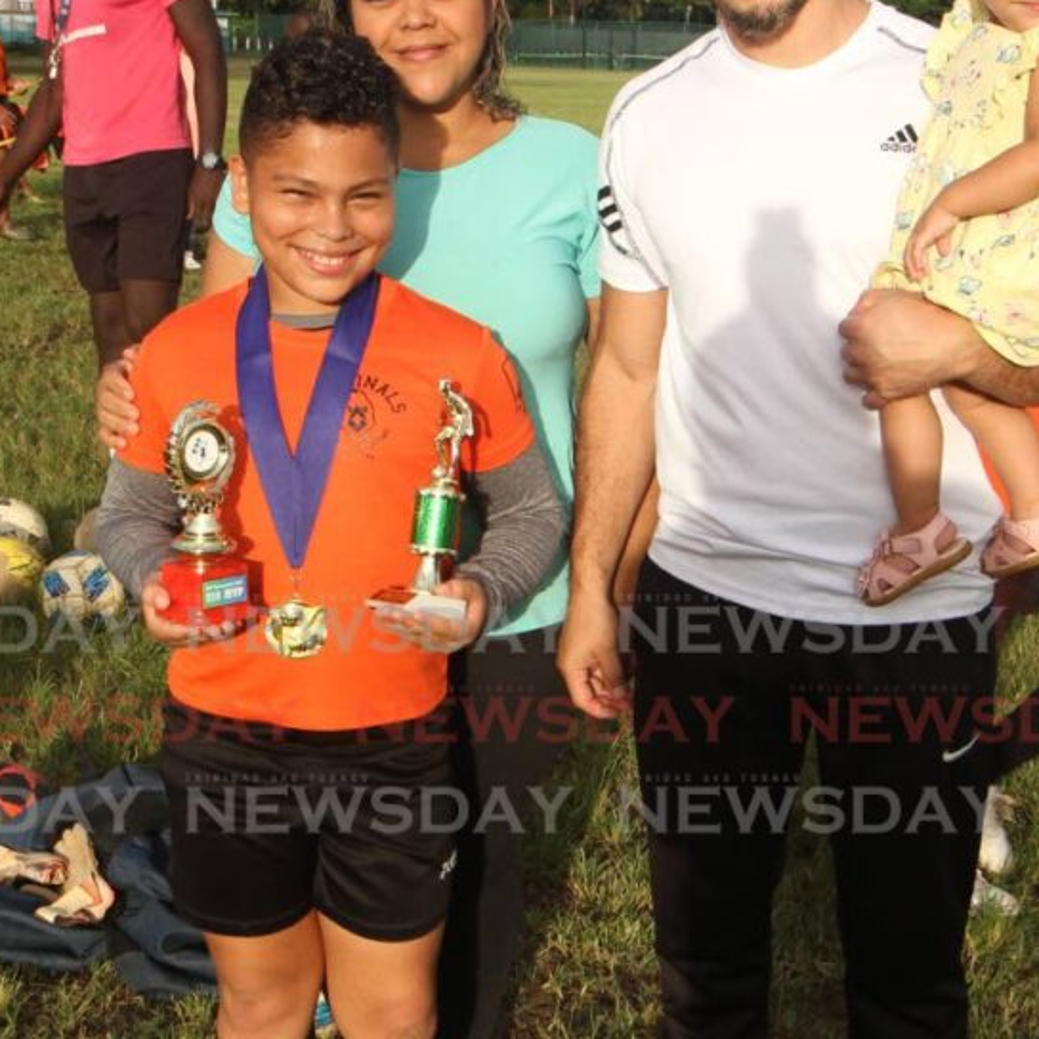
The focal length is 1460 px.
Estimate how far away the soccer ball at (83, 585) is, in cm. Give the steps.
Endpoints: (39, 592), (125, 592)
Physical span ~ 29.7 cm
Span in pixels = 125 - 39 = 86 px
Depth = focal length * physical span / span in pixels = 1460 * 29.7 / 86 = 504.2 cm
